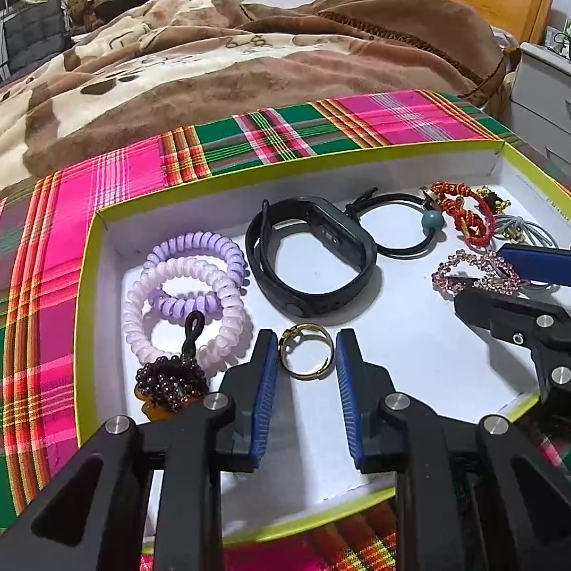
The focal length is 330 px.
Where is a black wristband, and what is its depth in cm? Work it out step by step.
Location: (344, 236)
Edge pixels: (253, 218), (357, 294)
Size in the image = √((357 - 253)² + (294 - 218)²) = 129 px
Real size ≈ 6.3 cm
Depth = focal length · real size / size in the image = 330 · 6.3 / 129 = 16.1 cm
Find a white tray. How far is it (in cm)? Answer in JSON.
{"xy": [468, 375], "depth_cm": 12.5}
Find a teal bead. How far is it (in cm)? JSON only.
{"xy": [433, 219], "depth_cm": 17.3}
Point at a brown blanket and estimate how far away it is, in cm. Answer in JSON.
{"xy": [176, 61], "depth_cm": 57.6}
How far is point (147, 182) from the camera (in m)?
0.21
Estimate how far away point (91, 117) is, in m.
0.41
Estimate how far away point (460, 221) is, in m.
0.18
